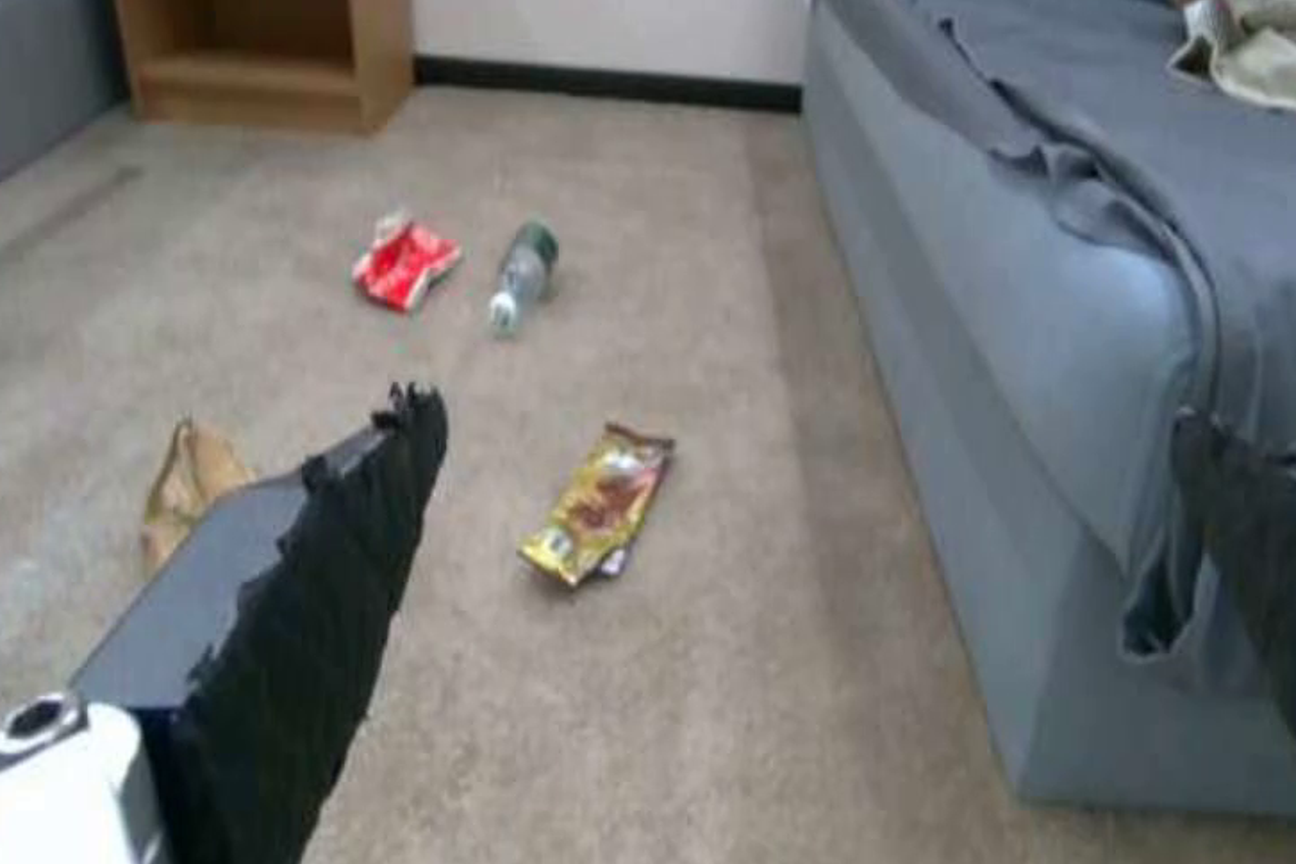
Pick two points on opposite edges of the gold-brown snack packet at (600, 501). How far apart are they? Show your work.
Real size ≈ 8.1 cm
Edge pixels: (570, 480), (640, 530)
Apparent size = √((640 − 570)² + (530 − 480)²) = 86 px
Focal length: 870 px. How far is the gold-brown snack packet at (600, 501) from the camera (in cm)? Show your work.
Distance from the camera = focal length × real size ÷ apparent size = 870 × 8.1 ÷ 86 = 81.9 cm
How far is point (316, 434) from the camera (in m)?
0.859
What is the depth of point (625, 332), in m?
1.079
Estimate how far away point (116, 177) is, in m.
1.310
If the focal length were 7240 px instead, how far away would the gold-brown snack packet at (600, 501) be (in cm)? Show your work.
Distance from the camera = focal length × real size ÷ apparent size = 7240 × 8.1 ÷ 86 = 681.9 cm
